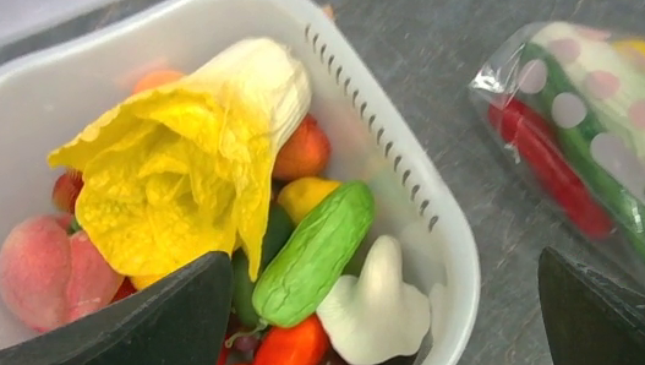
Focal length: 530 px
farther object (the yellow cabbage at [181, 164] | the red pepper at [548, 158]): The red pepper
sensor-to-spot at [639, 241] distance: 332 mm
the cucumber at [313, 254] distance from viewpoint: 350 mm
